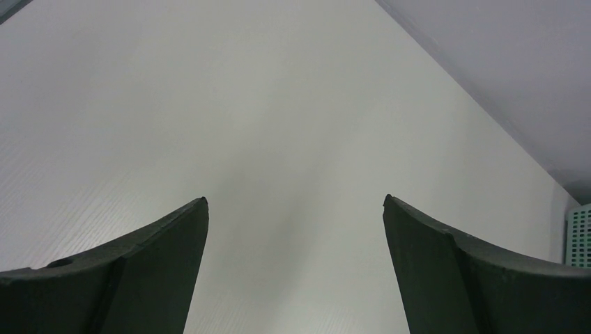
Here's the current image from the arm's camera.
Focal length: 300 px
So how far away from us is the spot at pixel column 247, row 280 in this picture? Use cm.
33.9
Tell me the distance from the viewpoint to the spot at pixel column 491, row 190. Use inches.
22.3
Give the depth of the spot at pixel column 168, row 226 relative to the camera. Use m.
0.105
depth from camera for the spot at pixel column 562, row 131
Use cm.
58.9
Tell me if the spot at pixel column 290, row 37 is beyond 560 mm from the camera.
No
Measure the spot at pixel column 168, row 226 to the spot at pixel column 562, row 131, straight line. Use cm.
74.8
